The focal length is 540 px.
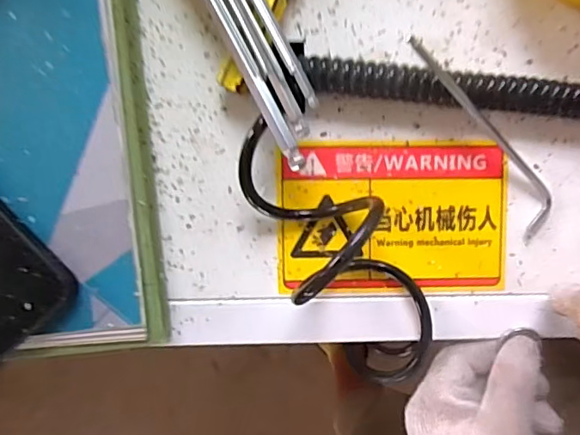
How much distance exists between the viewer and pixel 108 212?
32.0cm

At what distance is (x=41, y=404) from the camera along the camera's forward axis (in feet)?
4.543

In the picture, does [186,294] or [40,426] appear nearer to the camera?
[186,294]

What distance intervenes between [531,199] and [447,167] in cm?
5.9

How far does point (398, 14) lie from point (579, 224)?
0.183 metres

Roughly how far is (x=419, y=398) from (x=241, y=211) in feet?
0.551

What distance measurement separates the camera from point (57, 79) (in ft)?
1.020

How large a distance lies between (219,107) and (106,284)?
12.3 centimetres

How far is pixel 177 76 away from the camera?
13.53 inches

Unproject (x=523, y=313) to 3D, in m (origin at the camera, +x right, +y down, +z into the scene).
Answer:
(0.157, 0.064, 0.350)

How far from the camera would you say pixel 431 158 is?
1.104ft

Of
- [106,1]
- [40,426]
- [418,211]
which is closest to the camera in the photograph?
[106,1]

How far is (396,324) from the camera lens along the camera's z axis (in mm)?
360

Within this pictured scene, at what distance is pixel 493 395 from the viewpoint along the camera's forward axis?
0.338 m

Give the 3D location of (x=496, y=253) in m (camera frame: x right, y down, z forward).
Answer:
(0.137, 0.024, 0.345)

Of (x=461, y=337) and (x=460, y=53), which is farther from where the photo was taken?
(x=461, y=337)

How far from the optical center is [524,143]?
33.0 cm

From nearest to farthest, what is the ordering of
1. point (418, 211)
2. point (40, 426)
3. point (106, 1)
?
point (106, 1) < point (418, 211) < point (40, 426)

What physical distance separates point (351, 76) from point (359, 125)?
3.7cm

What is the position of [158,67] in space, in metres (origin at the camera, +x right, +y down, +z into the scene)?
(-0.081, -0.095, 0.343)

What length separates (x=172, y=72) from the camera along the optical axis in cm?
34.3

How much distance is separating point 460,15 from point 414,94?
0.206ft

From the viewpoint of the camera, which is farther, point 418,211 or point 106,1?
point 418,211
